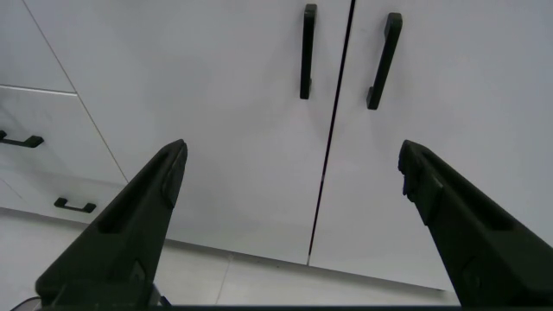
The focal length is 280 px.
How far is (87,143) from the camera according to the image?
505mm

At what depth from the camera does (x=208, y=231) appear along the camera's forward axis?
0.646 m

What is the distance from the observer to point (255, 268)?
0.722m

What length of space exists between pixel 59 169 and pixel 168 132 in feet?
1.072

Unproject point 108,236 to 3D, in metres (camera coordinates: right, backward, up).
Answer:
(-0.044, -0.074, -0.021)

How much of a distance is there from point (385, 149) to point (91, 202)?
66.1cm

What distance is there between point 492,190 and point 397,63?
25.4 centimetres

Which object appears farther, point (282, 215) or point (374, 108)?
point (282, 215)

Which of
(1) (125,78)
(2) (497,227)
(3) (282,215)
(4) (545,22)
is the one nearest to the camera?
(2) (497,227)

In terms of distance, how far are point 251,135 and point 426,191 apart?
331 mm

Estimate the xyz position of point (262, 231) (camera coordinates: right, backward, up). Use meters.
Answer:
(-0.027, -0.600, -0.163)

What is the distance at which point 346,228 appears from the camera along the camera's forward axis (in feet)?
1.751

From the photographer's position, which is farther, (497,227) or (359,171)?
(359,171)

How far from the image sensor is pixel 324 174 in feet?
1.479

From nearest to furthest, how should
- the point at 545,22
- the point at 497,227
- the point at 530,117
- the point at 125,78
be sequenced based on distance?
the point at 497,227, the point at 545,22, the point at 530,117, the point at 125,78

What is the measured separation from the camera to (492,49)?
0.912ft

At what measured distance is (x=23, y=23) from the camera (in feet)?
1.172

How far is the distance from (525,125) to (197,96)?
16.12 inches

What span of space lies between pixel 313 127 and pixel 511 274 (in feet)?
1.082

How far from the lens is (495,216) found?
8.1 centimetres

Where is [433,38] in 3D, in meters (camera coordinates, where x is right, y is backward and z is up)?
(0.161, -0.282, 0.119)

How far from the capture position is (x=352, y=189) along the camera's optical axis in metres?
0.458
